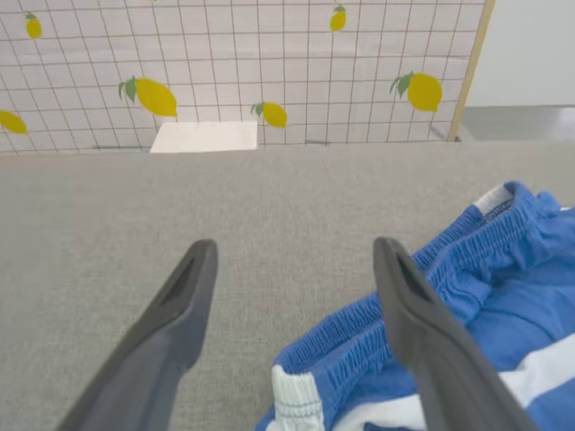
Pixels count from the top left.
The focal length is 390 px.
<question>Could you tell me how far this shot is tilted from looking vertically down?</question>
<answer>roughly 50 degrees</answer>
